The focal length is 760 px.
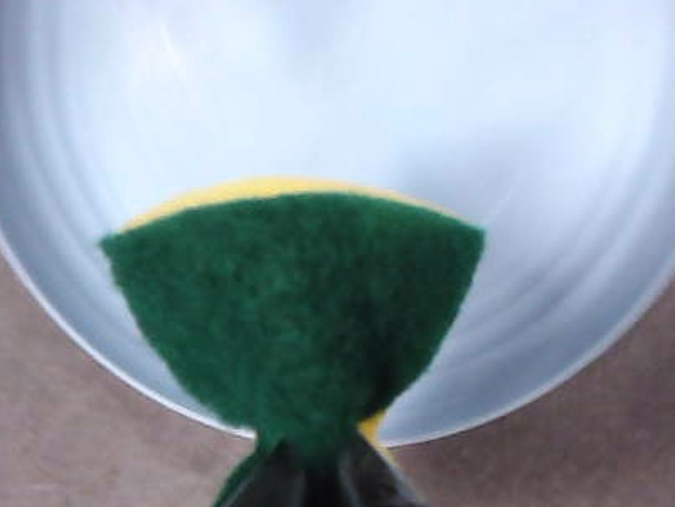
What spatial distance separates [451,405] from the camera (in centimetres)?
23.2

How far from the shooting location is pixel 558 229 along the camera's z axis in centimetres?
23.6

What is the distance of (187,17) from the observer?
266mm

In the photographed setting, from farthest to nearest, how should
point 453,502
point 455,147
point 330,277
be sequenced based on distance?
1. point 455,147
2. point 453,502
3. point 330,277

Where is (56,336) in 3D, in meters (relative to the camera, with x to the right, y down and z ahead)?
(-0.092, 0.027, 0.246)

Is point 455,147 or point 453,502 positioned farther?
point 455,147

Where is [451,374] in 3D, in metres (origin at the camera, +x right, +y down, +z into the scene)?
(0.036, 0.038, 0.237)

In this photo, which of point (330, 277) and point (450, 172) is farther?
point (450, 172)

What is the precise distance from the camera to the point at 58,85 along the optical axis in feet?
0.828

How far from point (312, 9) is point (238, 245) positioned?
157 mm

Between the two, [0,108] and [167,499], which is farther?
[0,108]

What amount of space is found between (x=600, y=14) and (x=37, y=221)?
19.3cm

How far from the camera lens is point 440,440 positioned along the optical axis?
9.15 inches

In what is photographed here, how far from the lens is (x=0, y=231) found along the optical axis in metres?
0.252

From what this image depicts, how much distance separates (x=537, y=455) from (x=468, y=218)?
77mm

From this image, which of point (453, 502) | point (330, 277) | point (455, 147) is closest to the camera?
point (330, 277)

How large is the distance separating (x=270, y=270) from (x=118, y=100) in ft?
0.512

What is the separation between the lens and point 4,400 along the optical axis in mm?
242

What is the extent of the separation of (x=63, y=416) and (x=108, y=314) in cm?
3.7

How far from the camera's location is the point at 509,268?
237 millimetres

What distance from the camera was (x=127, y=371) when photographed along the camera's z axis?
23.3 centimetres

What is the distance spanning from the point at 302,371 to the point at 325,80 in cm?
15.6

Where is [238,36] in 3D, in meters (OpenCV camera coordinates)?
(-0.034, -0.074, 0.264)
